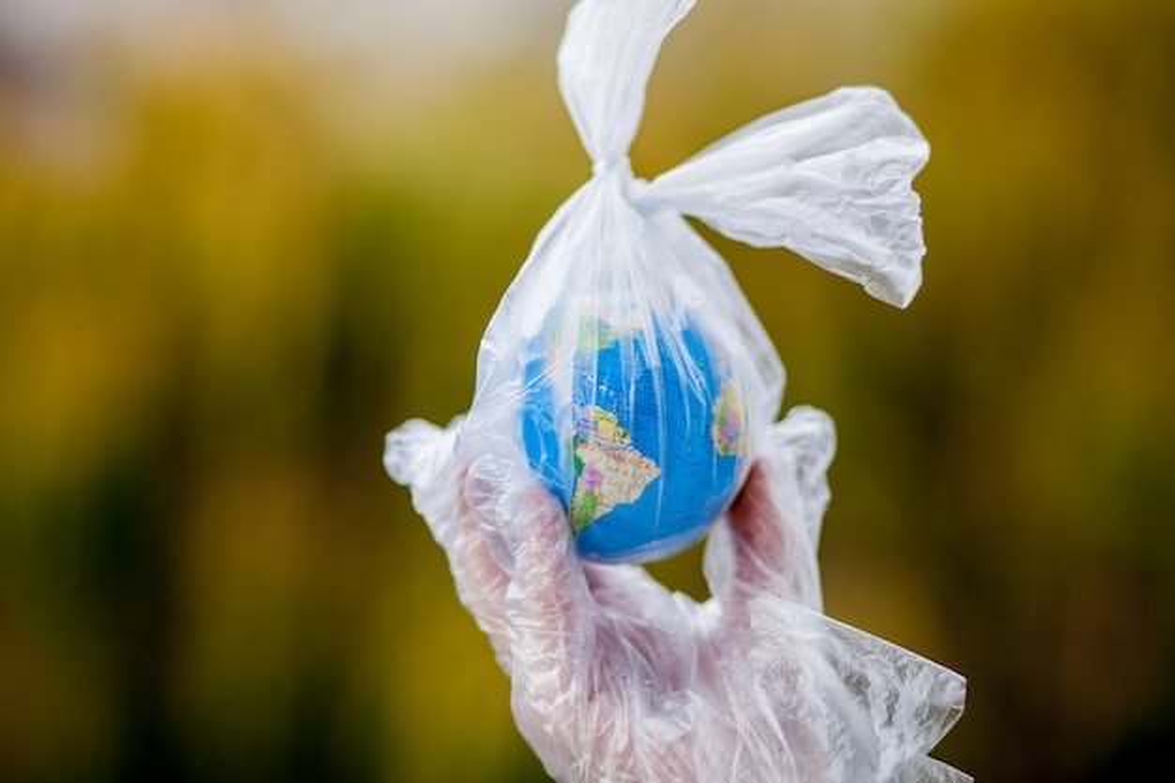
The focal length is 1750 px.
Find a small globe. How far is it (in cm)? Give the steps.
Position in the image: (633, 434)
Edge pixels: (580, 320), (684, 547)
Apparent size = sqrt((684 - 580)**2 + (547 - 320)**2) = 250 px
Actual size ~ 7.4 cm
Depth = focal length * actual size / apparent size = 1750 * 7.4 / 250 = 51.8 cm
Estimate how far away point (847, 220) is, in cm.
55.4
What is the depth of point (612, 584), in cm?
59.2
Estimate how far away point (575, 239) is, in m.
0.543
